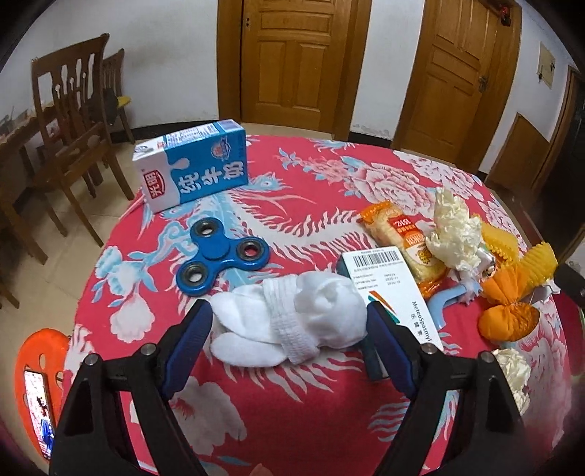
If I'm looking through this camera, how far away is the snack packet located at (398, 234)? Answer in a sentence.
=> The camera depth at the snack packet located at (398, 234) is 16.9 centimetres.
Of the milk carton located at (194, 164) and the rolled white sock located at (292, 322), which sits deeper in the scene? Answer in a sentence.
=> Of the two, the milk carton located at (194, 164) and the rolled white sock located at (292, 322), the farther is the milk carton.
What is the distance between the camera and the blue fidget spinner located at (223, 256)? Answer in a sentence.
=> The blue fidget spinner located at (223, 256) is at a depth of 15.7 centimetres.
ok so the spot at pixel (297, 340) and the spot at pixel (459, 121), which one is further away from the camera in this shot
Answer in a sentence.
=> Between the spot at pixel (297, 340) and the spot at pixel (459, 121), the one lying at greater depth is the spot at pixel (459, 121).
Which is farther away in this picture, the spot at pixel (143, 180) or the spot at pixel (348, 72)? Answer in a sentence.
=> From the camera's viewpoint, the farther of the spot at pixel (143, 180) and the spot at pixel (348, 72) is the spot at pixel (348, 72).
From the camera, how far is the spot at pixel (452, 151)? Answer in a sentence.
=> The z-distance from the camera to the spot at pixel (452, 151) is 164.9 centimetres.
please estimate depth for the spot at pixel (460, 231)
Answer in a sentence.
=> In this image, the depth of the spot at pixel (460, 231) is roughly 12.3 centimetres.
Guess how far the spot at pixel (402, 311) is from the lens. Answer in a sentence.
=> The range from the camera to the spot at pixel (402, 311) is 12.5 centimetres.
